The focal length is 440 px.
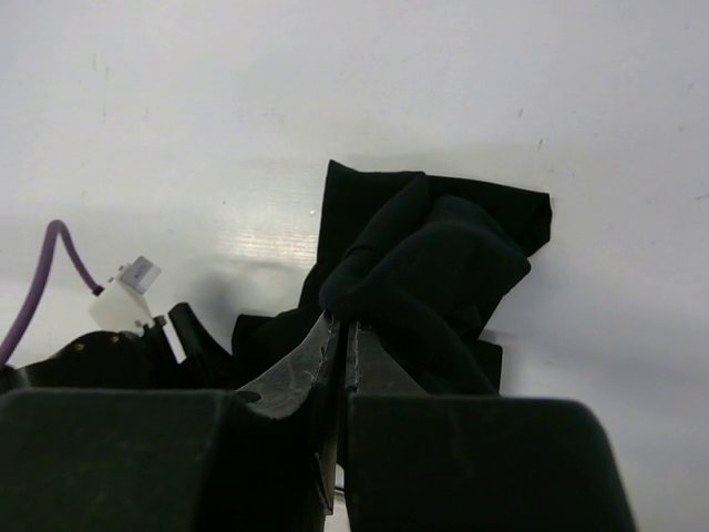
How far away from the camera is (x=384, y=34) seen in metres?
0.47

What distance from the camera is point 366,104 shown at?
465 mm

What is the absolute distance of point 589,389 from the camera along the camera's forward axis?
398mm

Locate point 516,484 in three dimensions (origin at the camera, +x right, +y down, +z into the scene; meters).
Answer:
(0.011, 0.015, 0.030)

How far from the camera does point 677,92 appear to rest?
39.6 centimetres

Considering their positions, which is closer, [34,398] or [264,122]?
[34,398]

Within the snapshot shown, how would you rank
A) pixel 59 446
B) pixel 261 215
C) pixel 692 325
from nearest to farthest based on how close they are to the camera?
pixel 59 446, pixel 692 325, pixel 261 215

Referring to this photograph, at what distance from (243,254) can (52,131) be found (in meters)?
0.33

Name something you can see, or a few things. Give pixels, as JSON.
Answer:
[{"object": "shirt", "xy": [443, 266]}]

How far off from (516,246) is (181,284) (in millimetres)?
372

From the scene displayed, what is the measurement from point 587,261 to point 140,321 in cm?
40.9

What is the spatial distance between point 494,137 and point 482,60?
0.08 metres

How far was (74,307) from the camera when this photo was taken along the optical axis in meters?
0.54

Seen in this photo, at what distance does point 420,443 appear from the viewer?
32mm

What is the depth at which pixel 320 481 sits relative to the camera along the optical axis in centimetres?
7.0

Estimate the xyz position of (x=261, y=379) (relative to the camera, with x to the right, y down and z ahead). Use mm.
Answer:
(-20, 23, 85)

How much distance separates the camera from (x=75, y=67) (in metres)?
0.56

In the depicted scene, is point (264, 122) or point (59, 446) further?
point (264, 122)
